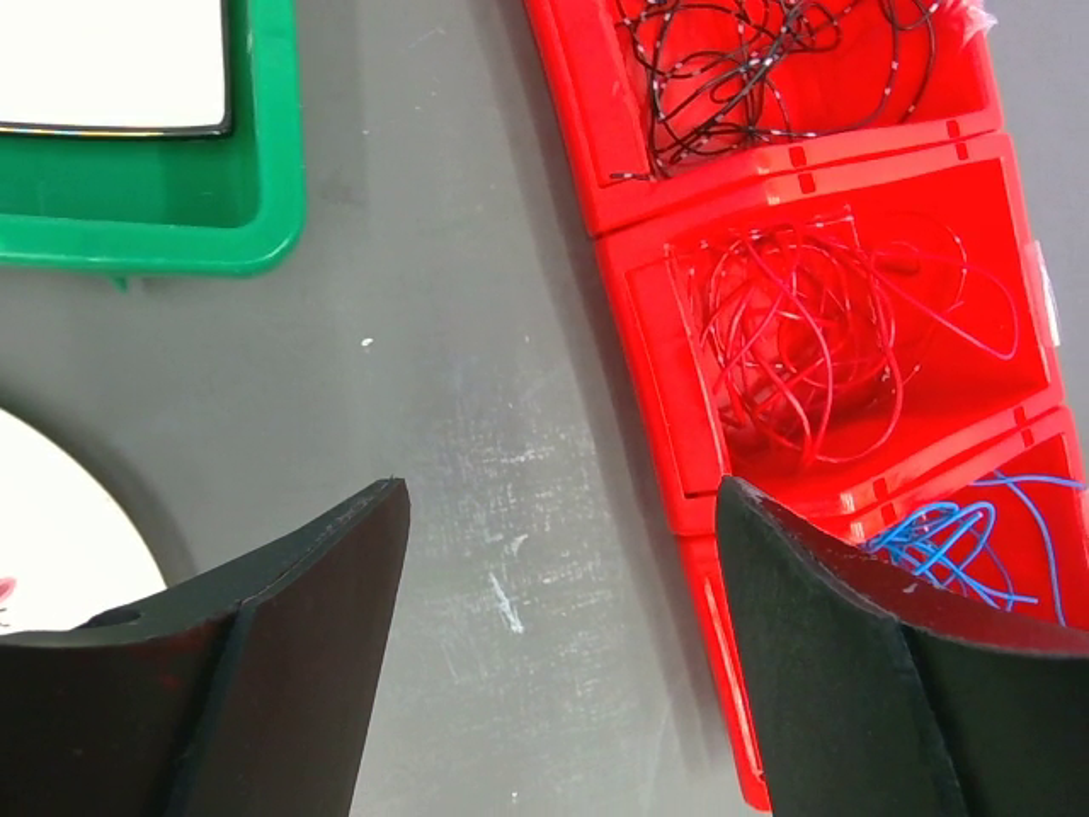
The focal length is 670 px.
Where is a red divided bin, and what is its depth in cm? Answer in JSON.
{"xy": [829, 89], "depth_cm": 31.1}
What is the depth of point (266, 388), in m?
0.228
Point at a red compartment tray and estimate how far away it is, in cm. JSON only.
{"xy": [965, 399], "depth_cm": 29.7}
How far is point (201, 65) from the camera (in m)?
0.203
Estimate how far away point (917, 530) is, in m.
0.294
